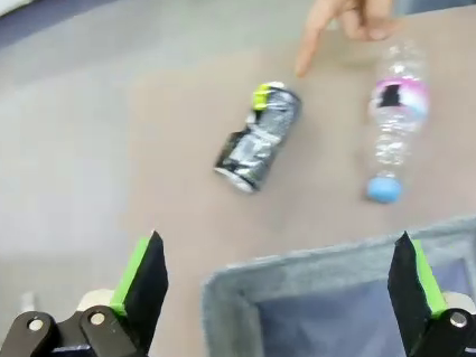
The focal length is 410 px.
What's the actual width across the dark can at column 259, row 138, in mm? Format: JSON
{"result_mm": 43}
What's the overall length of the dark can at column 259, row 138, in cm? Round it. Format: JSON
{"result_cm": 11}
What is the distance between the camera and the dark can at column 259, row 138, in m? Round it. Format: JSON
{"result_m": 0.40}
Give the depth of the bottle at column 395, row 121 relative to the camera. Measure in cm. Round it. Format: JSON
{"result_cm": 38}
